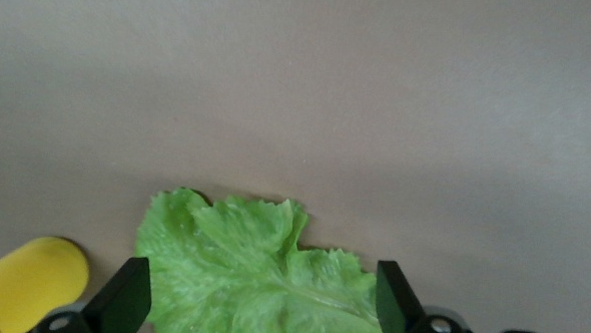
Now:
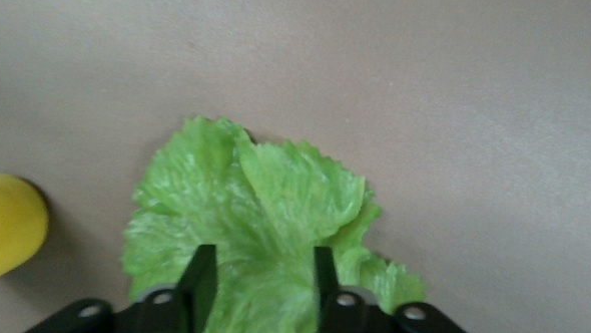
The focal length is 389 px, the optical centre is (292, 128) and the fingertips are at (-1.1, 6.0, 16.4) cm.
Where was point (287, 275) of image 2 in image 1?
[261, 286]
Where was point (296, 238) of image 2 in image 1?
[254, 261]
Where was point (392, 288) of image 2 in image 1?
[337, 268]
